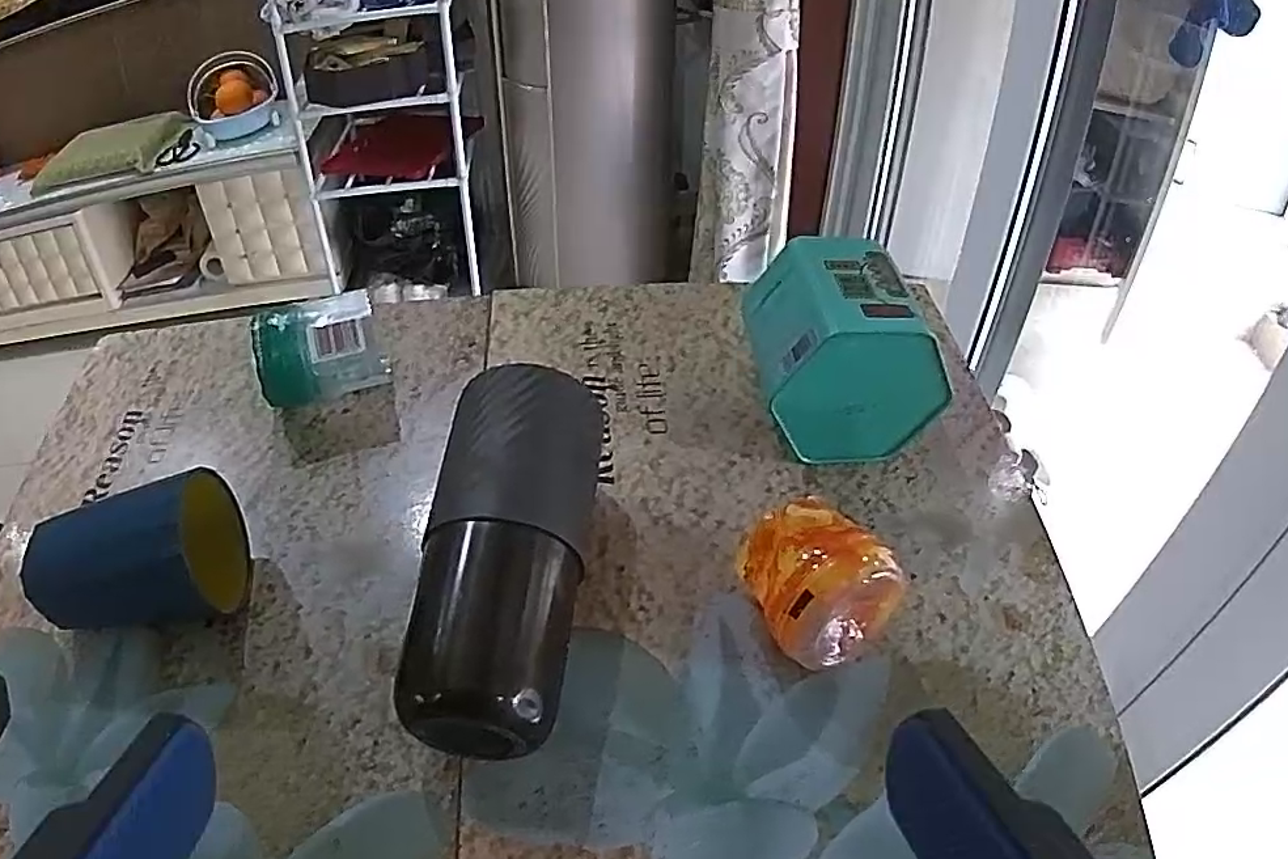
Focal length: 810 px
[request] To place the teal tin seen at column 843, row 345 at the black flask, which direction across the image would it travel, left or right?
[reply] Left.
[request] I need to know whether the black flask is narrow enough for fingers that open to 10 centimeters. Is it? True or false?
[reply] True.
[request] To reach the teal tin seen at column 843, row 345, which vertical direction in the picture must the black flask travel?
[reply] Up.
